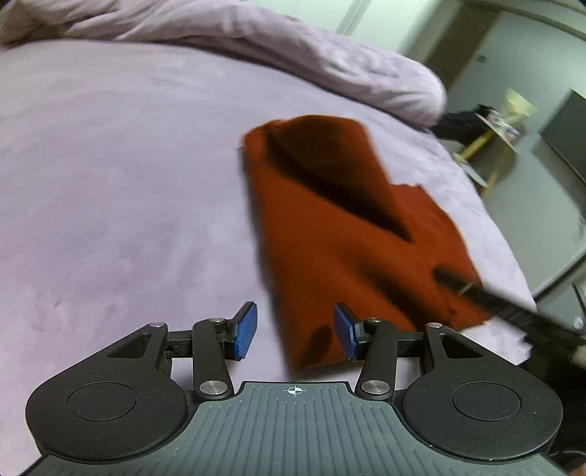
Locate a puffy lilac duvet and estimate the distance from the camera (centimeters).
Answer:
[293,54], 61.1 centimeters

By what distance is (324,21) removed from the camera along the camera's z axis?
1471 millimetres

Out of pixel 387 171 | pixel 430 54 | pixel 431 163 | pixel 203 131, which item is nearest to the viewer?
pixel 203 131

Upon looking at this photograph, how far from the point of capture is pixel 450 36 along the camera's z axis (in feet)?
7.747

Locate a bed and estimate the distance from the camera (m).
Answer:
[128, 182], 0.227 m

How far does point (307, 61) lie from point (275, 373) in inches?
28.96

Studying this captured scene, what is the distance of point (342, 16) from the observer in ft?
4.708

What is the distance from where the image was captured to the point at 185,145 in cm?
29.2

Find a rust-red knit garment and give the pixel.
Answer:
(351, 227)

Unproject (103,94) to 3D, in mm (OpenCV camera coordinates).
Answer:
(-295, -229, 300)

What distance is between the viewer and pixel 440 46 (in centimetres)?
255.6

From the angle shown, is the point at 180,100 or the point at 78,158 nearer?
the point at 78,158

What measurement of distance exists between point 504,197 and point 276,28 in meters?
2.070

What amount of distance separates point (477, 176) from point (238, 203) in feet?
7.175

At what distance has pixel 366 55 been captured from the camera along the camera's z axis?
28.15 inches

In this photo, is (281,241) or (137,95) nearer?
(281,241)

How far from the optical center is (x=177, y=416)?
4.8cm

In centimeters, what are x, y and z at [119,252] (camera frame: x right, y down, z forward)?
(-13.5, 0.8, 18.2)

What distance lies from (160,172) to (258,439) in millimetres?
269

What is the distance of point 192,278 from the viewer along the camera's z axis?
196 mm
